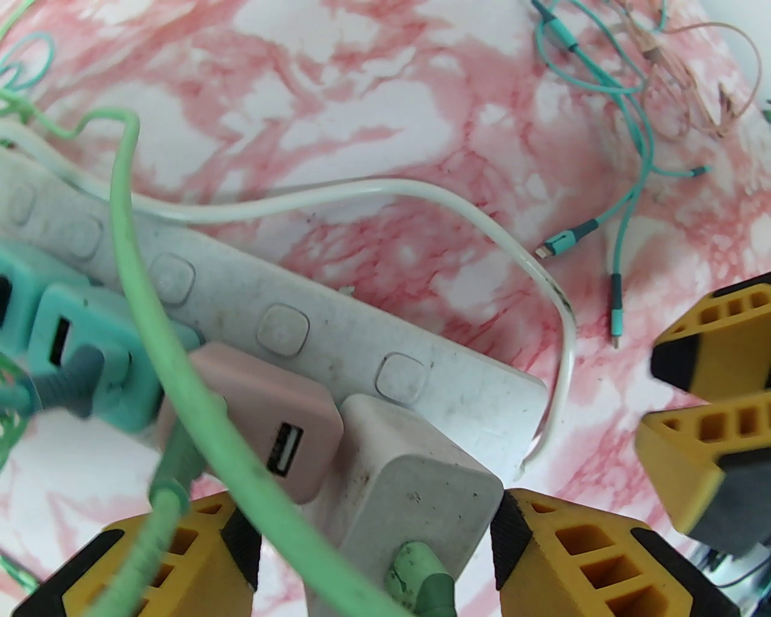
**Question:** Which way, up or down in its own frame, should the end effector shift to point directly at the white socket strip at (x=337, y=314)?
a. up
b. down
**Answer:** a. up

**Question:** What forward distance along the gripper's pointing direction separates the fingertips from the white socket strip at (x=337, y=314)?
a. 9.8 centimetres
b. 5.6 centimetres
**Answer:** b. 5.6 centimetres

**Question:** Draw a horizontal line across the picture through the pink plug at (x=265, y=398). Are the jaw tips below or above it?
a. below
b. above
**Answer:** a. below

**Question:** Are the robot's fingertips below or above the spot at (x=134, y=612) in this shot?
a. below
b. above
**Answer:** b. above

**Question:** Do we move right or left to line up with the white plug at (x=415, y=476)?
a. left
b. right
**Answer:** b. right

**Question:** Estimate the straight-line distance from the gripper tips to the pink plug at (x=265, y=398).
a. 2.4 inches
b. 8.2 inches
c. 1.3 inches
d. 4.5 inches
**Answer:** c. 1.3 inches

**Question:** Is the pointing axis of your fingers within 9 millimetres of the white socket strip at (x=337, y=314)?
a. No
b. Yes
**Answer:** a. No

